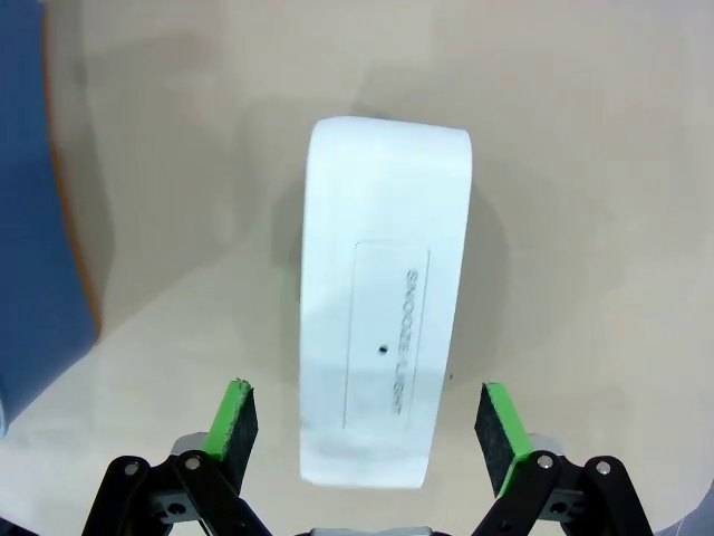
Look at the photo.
I'd like the distance from the camera to point <214, 34>. Give it in cm. Leave out the unit.
16.9

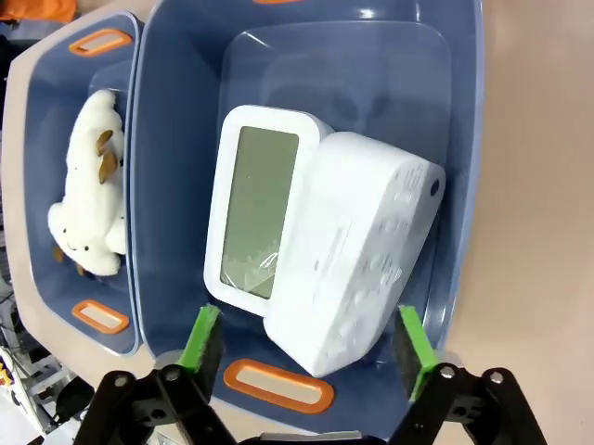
I'd like the distance from the camera to point <488, 37>. Give it in cm. Leave out the unit.
18.9

